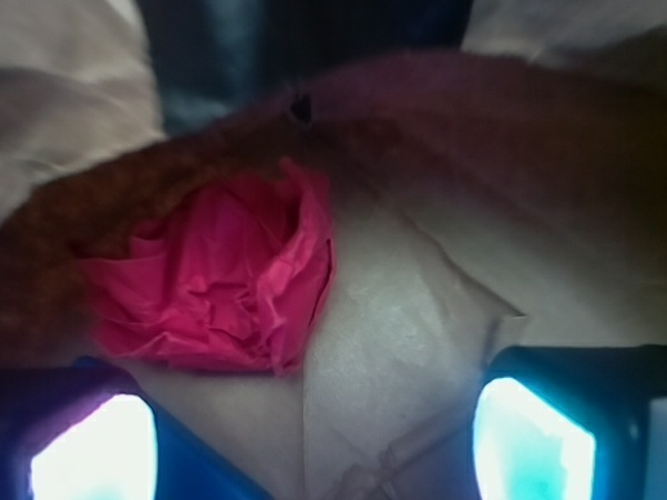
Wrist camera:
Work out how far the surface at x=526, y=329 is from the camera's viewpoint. 10.7cm
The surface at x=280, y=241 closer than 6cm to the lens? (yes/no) no
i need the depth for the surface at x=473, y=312 11.0cm
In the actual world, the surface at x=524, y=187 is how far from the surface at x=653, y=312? 4.3cm
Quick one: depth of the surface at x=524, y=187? 10.7cm
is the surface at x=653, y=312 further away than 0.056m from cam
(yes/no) yes
